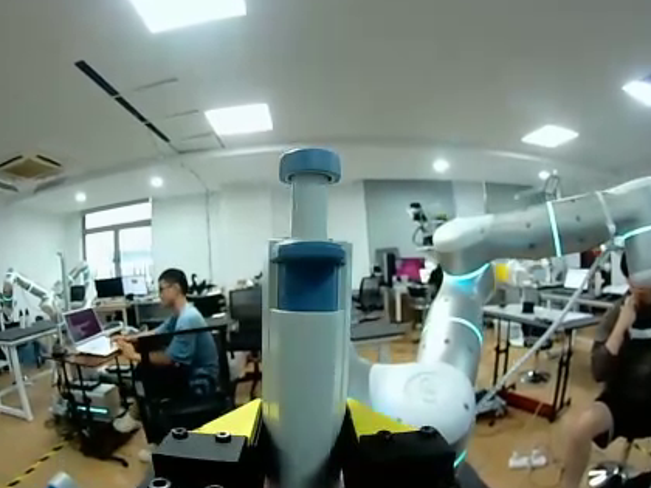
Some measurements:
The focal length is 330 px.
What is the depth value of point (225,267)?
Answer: 515.7 cm.
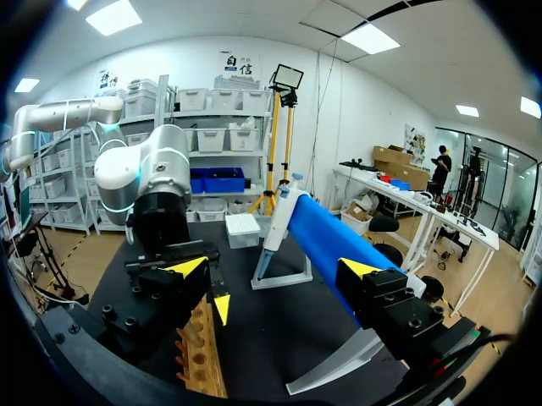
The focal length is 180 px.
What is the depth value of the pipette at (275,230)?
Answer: 30.6 cm.
